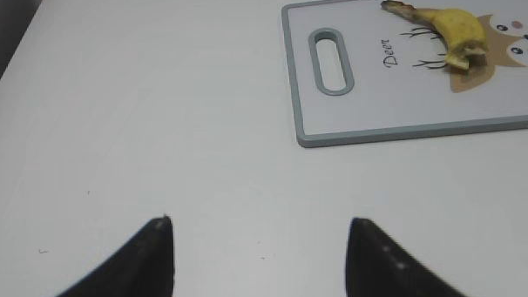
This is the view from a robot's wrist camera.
**Question:** Is the banana at (463, 33)'s pixel x-coordinate greater than half the image width?
**Answer:** Yes.

**Question:** Would telling the robot to swing its gripper rightward in the camera frame send it toward it or away from it, with respect to the banana at (463, 33)?
**Answer:** Toward it.

